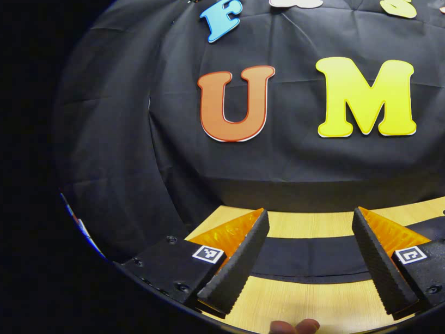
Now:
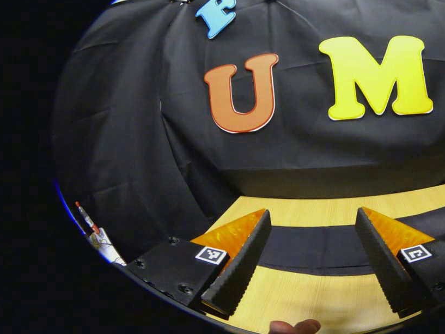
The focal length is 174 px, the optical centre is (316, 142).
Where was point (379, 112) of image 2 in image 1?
[365, 132]
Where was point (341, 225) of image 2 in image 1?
[325, 237]
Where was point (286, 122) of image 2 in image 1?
[276, 135]
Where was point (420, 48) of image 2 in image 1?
[410, 72]
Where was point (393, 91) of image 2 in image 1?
[380, 112]
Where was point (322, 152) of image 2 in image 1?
[307, 167]
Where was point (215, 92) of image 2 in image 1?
[207, 98]
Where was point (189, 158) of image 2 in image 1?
[172, 162]
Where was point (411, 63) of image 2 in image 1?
[400, 87]
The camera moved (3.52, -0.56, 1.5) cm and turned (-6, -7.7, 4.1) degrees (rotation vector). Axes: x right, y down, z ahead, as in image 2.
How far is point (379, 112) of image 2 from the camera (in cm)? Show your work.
In image 1: (365, 132)
Lens distortion: too large to triangulate
Depth by eye: about 49.0 cm
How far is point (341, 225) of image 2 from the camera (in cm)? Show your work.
In image 1: (325, 237)
Lens distortion: too large to triangulate
Depth by eye: about 48.7 cm
